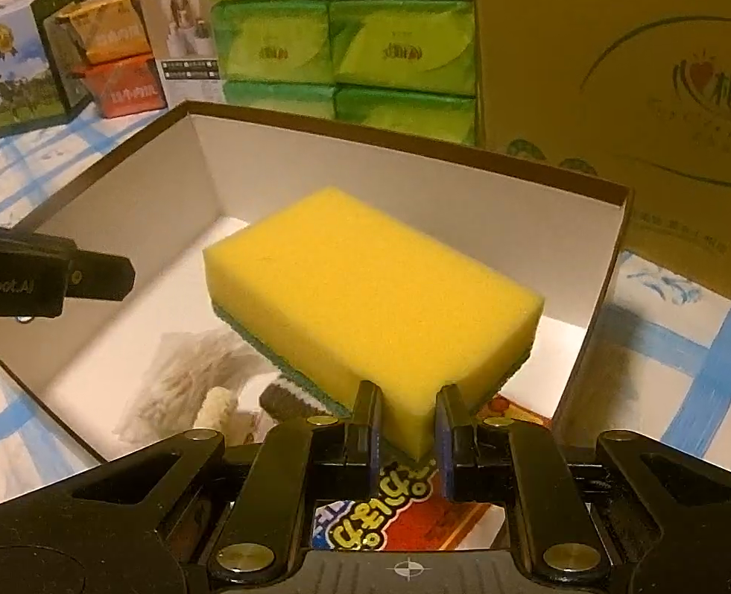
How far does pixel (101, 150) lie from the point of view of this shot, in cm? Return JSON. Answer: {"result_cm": 64.0}
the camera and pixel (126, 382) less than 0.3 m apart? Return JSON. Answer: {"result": false}
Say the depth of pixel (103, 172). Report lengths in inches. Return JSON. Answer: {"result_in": 14.6}
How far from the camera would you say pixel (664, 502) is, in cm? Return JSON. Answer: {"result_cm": 6.5}
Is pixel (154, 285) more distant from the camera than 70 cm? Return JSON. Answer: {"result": false}
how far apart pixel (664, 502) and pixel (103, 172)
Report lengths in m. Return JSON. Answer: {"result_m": 0.402}
